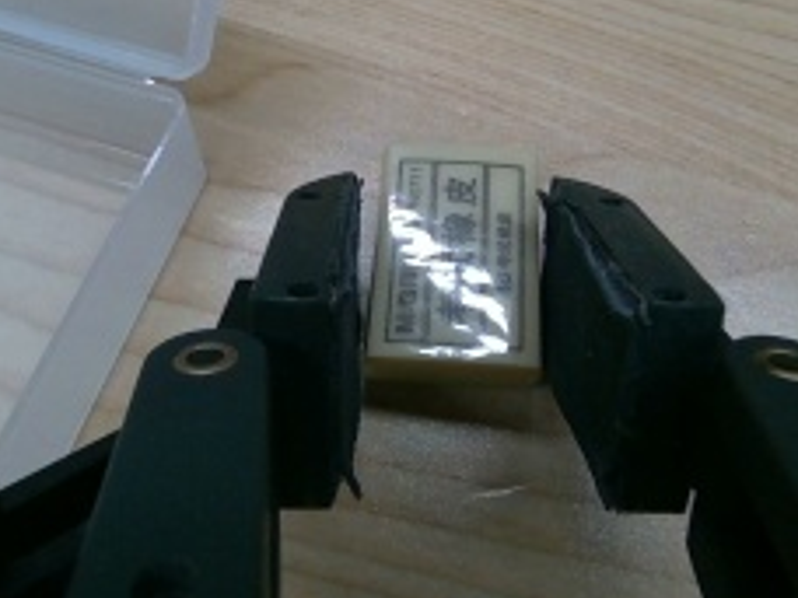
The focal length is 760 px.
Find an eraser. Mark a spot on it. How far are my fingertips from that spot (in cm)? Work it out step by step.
Where the fingertips would meet: at (450, 260), depth ≈ 11.2 cm
Eraser: at (456, 319), depth ≈ 9.0 cm
Ahead = object depth - fingertip depth = 9.0 - 11.2 = -2.2 cm
Right of the fingertips ≈ -0.1 cm
Down from the fingertips ≈ 0.6 cm
Distance = sqrt(ahead^2 + right^2 + down^2) = sqrt((-2.2)^2 + (-0.1)^2 + 0.6^2) = 2.3 cm
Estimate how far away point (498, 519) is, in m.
0.101
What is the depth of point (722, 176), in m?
0.124
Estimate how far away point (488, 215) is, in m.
0.097
